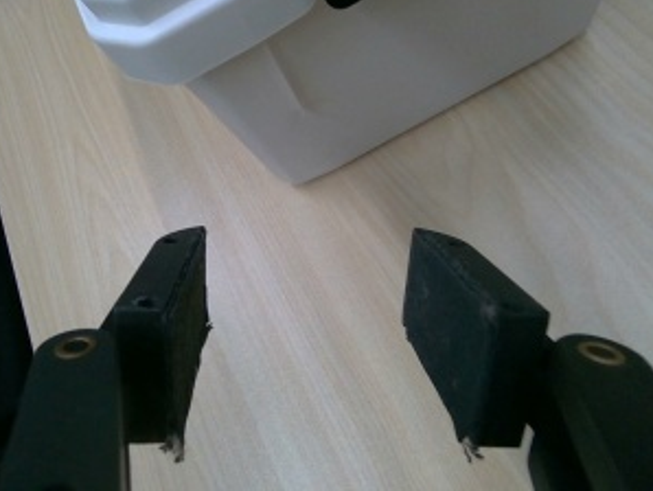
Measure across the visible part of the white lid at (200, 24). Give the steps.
Actual size ≈ 5.3 cm
Endpoints: (84, 24), (288, 24)
Size in the image = 288 - 84 = 204 px
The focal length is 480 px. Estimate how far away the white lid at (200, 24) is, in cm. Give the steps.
Distance = focal length × actual size / size in the image = 480 × 5.3 / 204 = 12.5 cm
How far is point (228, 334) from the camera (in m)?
0.231
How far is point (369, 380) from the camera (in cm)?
20.3
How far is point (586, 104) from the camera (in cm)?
20.3
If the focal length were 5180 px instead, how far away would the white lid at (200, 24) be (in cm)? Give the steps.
Distance = focal length × actual size / size in the image = 5180 × 5.3 / 204 = 134.6 cm
